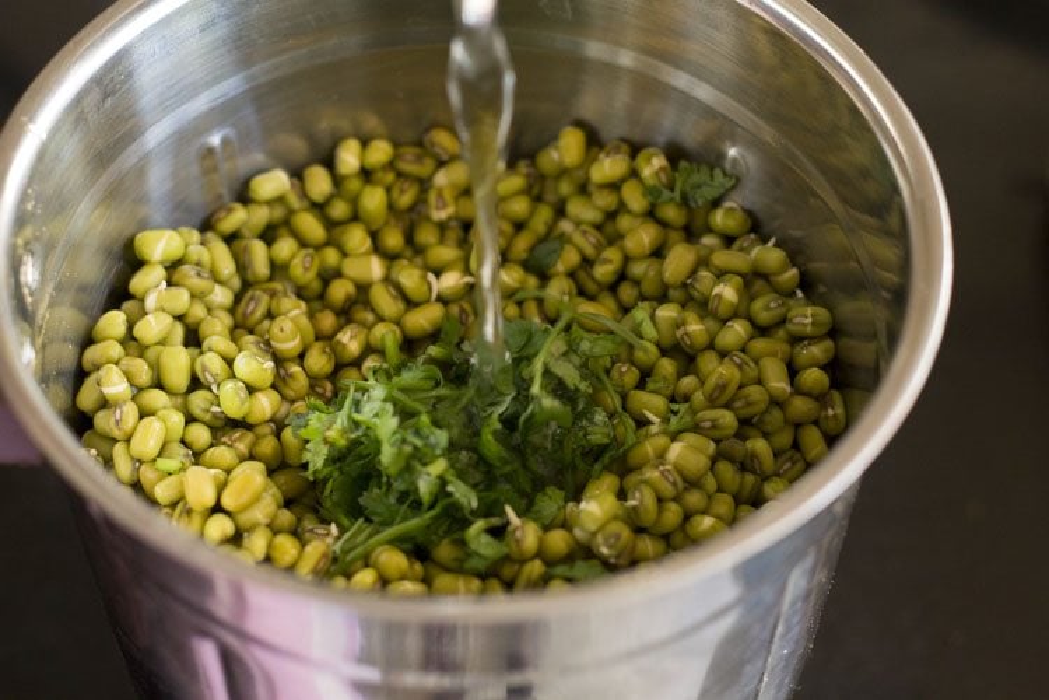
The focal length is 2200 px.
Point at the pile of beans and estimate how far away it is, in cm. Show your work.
Pixel: (400, 283)
Edges: (81, 356), (831, 345)
Apparent span = sqrt((831 - 81)^2 + (356 - 345)^2) = 750 px
Physical span: about 10.7 cm
Depth = focal length * physical span / apparent span = 2200 * 10.7 / 750 = 31.4 cm
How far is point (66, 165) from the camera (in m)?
0.292
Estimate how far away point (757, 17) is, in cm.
30.0
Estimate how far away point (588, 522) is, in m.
0.284
